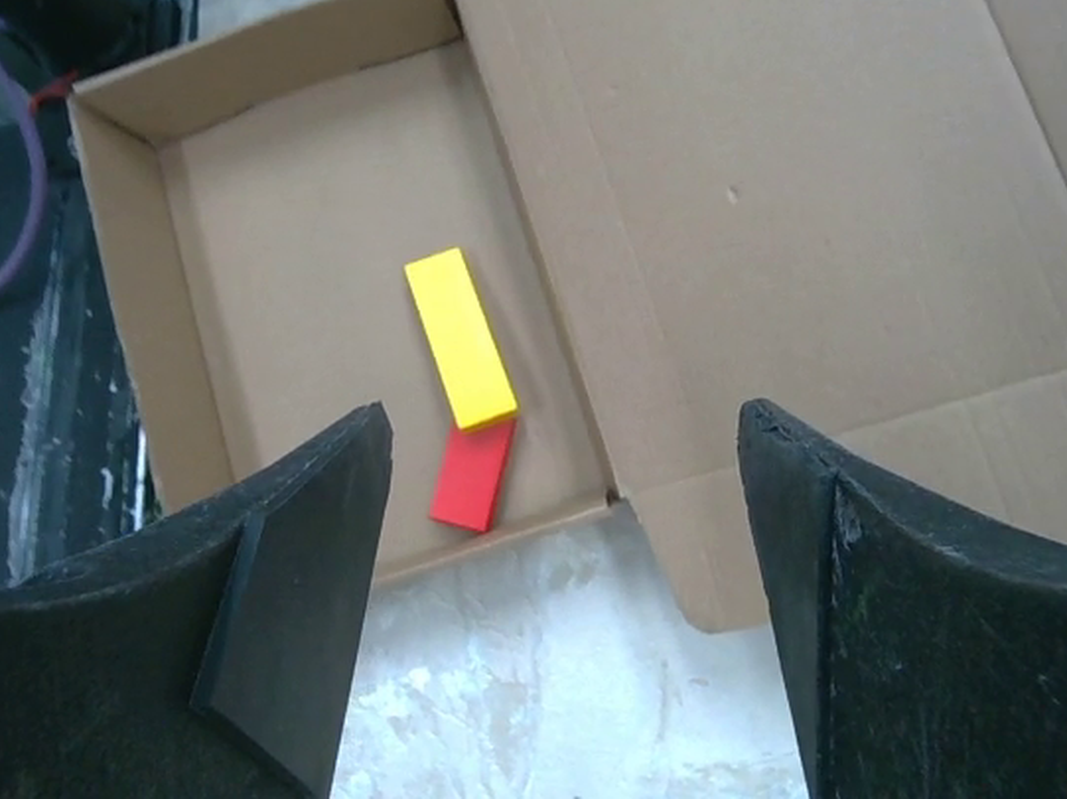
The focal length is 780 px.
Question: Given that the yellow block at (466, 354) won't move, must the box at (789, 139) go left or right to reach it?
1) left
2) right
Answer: 1)

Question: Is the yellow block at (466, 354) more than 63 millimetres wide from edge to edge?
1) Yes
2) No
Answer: 2)

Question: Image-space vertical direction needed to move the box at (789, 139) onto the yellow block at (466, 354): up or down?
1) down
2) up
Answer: 1)

